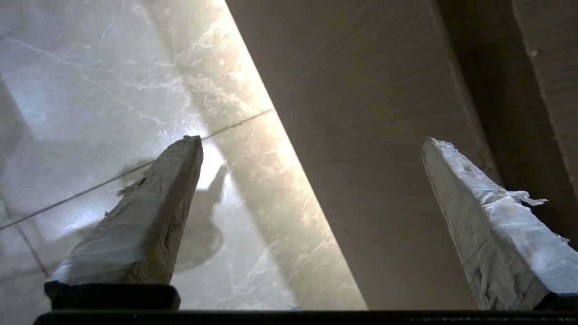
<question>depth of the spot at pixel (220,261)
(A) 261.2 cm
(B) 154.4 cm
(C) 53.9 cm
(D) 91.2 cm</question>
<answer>C</answer>
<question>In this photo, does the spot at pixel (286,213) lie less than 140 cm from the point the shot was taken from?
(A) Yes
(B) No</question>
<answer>A</answer>
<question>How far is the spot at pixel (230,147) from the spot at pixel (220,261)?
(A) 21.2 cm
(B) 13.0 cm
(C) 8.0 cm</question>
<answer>A</answer>
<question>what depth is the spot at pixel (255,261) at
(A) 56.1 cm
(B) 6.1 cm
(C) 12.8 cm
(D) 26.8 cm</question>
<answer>A</answer>
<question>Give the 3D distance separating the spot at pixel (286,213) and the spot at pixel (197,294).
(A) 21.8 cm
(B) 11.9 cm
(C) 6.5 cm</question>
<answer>A</answer>
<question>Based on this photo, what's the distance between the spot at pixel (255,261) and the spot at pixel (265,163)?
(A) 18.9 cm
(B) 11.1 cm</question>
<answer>A</answer>
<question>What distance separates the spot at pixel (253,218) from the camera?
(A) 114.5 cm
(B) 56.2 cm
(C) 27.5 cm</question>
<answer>B</answer>
